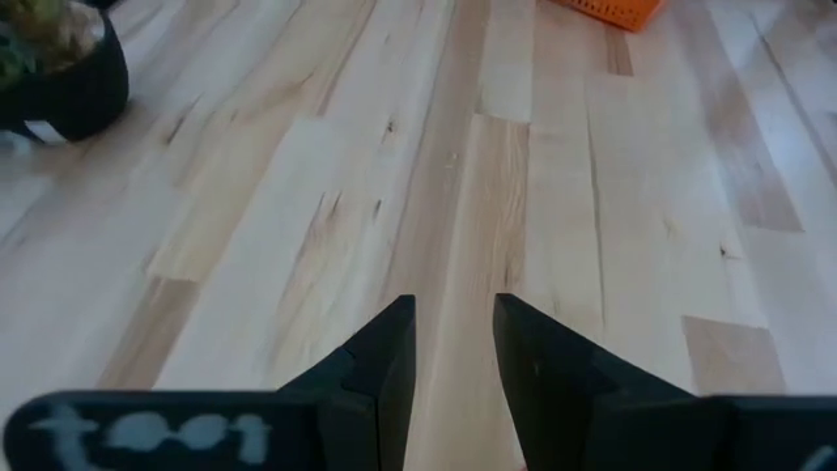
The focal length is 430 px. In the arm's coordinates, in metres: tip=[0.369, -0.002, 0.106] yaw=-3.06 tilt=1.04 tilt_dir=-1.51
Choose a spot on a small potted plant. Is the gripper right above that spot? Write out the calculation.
Small potted plant: at (62, 58)
Where the gripper would land: (433, 432)
Gap right in the picture ≈ -0.227 m
Gap up in the picture ≈ 0.191 m
Picture right, in the arm's axes = (cos(yaw), sin(yaw)) = (cos(-3.06), sin(-3.06)) = (-0.997, -0.082)
Picture up, in the arm's axes = (-sin(yaw), cos(yaw)) = (0.082, -0.997)
Move = gap right * picture right + gap up * picture up = -0.227 * (-0.997, -0.082) + 0.191 * (0.082, -0.997) = (0.242, -0.172) m
Target = tip + move = (0.369, -0.002) + (0.242, -0.172) = (0.611, -0.174) m
Length of the move = sqrt(0.242^2 + (-0.172)^2) = 0.297 m
Lined up (within 0.02 m)? 0.297 >= 0.02, so no
